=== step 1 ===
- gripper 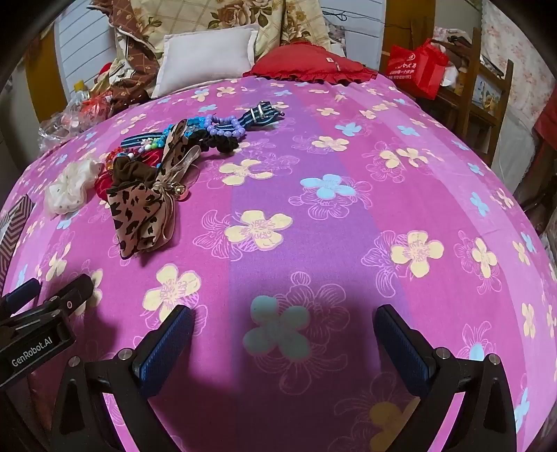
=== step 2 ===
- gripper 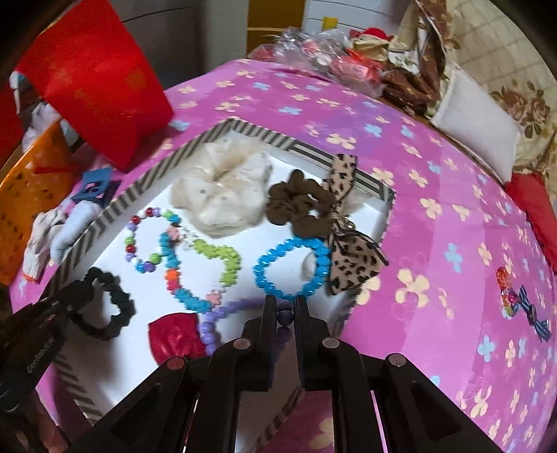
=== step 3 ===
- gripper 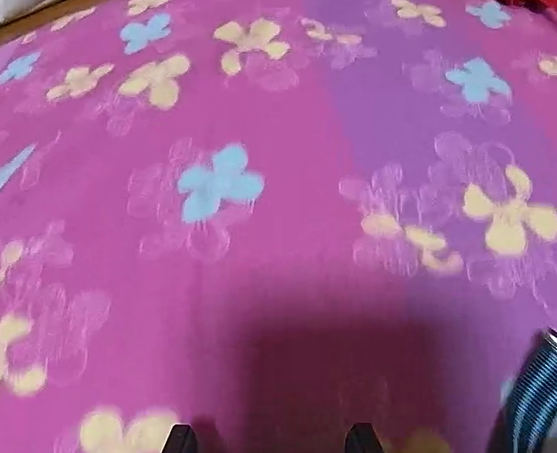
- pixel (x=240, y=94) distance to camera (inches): 9
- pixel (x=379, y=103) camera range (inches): 8
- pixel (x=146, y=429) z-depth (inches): 5
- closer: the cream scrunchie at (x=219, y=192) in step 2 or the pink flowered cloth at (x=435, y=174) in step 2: cream scrunchie
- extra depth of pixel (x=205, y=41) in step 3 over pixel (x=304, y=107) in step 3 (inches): 2
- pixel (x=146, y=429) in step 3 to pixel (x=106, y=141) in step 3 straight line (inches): 6
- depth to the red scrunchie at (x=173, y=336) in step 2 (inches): 5
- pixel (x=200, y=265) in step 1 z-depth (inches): 5
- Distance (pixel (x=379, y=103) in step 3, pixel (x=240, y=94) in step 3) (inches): 3
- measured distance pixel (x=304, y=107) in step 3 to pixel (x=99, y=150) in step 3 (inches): 4
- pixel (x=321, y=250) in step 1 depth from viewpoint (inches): 5
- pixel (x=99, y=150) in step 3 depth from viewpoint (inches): 8
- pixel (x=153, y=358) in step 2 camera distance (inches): 5
